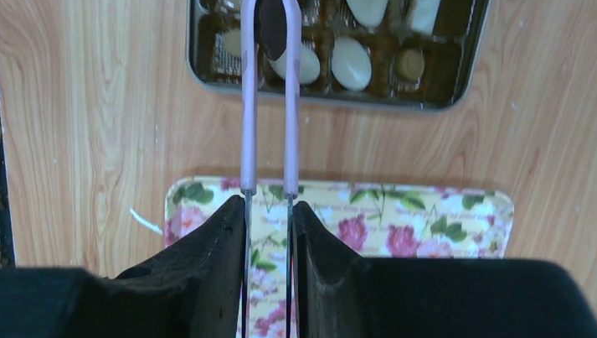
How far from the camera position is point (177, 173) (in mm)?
292

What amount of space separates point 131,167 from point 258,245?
125 millimetres

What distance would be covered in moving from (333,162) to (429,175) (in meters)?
0.086

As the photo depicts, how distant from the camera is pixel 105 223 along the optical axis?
0.298m

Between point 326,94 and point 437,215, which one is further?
point 437,215

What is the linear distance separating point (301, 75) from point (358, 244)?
6.26 inches

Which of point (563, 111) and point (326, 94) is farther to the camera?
point (563, 111)

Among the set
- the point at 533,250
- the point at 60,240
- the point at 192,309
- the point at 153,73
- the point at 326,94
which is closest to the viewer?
the point at 192,309

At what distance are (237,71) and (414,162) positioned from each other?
0.166m

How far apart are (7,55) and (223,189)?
188 millimetres

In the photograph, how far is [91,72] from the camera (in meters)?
0.261

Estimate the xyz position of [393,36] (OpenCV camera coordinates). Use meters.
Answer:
(0.067, -0.094, 0.256)

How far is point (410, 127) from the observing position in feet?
0.990

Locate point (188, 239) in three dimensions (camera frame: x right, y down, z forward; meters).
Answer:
(-0.031, 0.020, 0.100)

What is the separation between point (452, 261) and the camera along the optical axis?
3.5cm

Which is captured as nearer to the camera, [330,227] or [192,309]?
[192,309]

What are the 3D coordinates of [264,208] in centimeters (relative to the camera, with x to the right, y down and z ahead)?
(-3.0, 3.3, 30.5)

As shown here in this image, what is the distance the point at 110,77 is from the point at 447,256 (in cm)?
32.6

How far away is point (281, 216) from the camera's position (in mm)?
309

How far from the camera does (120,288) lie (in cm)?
4.2

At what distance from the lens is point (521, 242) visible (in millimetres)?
348

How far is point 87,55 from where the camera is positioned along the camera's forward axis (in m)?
0.257

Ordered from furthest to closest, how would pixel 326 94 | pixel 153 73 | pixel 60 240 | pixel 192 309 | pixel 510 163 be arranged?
pixel 510 163 > pixel 60 240 > pixel 153 73 > pixel 326 94 > pixel 192 309
